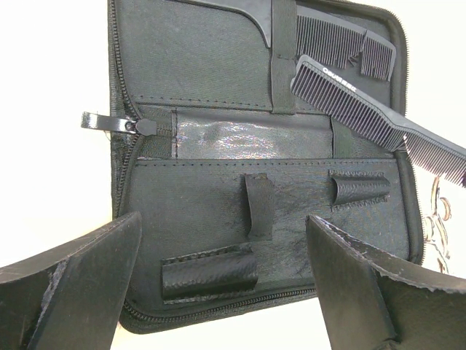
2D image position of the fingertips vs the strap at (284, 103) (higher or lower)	lower
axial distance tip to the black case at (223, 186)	2.9 cm
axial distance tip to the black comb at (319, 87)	10.2 cm
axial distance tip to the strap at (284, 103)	8.3 cm
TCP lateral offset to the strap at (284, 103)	4.0 cm right
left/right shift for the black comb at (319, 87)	6.7 cm right
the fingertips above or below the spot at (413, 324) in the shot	above
